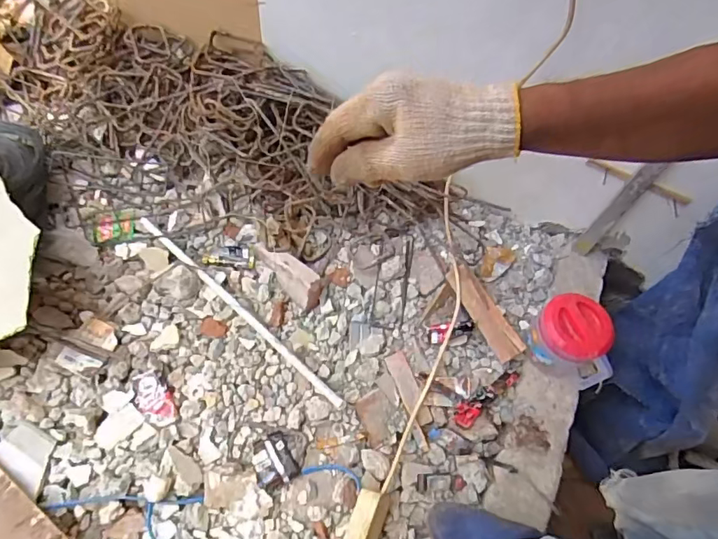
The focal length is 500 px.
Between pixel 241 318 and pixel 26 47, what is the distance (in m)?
0.991

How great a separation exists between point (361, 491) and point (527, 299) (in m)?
0.584

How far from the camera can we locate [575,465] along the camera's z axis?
144.4 cm

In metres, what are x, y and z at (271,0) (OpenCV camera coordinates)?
(-0.193, -0.596, 1.115)

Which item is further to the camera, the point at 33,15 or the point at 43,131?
the point at 33,15

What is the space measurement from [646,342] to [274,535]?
977 millimetres

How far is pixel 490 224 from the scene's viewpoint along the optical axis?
1.267 metres

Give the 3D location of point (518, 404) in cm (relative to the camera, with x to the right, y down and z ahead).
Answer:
(33.9, 28.9, 107.2)

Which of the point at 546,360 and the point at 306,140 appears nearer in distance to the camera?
the point at 546,360

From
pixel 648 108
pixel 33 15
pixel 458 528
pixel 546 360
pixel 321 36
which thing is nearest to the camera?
pixel 648 108

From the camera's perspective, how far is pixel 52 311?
108.4 cm

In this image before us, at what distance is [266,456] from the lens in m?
0.972

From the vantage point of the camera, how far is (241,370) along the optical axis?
3.433 ft

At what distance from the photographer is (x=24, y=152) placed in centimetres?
117.7

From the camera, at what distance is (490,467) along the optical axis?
99.9 cm

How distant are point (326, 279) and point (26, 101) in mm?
941

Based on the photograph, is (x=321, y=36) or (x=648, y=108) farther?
(x=321, y=36)

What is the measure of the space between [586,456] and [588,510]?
0.142 metres

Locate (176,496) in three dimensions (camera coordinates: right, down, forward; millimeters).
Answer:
(-333, 413, 915)

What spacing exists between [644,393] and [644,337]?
5.47 inches

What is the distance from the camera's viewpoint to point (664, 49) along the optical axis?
0.802 metres

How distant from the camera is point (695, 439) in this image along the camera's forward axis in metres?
1.142

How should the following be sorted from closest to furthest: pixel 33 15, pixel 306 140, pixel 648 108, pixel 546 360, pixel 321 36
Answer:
1. pixel 648 108
2. pixel 546 360
3. pixel 306 140
4. pixel 321 36
5. pixel 33 15
